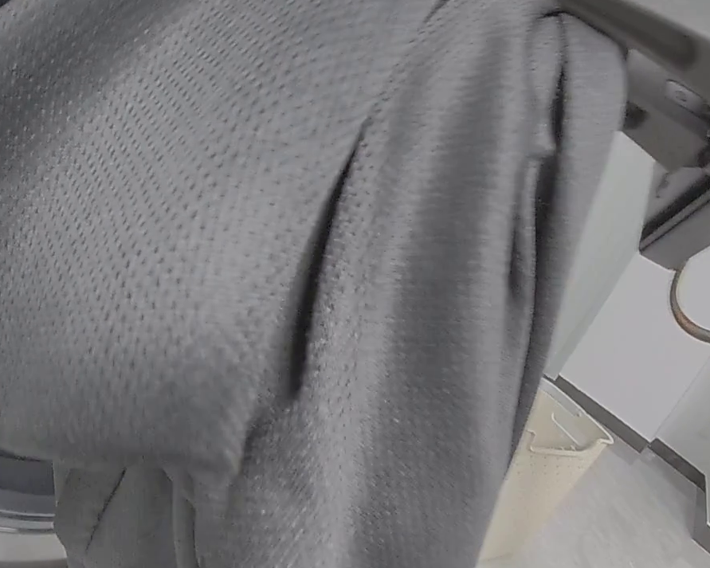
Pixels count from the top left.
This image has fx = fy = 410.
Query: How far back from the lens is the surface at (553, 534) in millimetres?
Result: ~863mm
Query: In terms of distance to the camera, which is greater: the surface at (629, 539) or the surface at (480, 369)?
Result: The surface at (629, 539)
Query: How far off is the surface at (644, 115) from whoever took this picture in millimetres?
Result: ~98mm
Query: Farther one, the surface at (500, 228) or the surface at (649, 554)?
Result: The surface at (649, 554)
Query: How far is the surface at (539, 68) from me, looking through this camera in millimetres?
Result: ~81mm
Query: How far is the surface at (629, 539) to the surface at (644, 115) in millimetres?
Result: ~1437mm
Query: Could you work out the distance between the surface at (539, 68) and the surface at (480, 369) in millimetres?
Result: ~64mm
